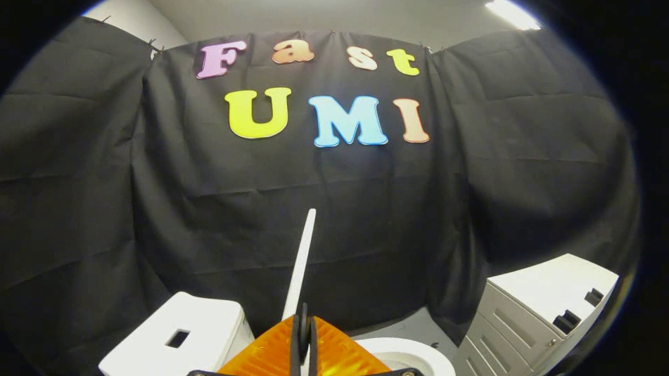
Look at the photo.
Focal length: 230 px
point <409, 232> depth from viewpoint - 110.0 cm
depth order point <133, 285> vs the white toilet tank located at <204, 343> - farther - point <133, 285>
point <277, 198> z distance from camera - 97.5 cm
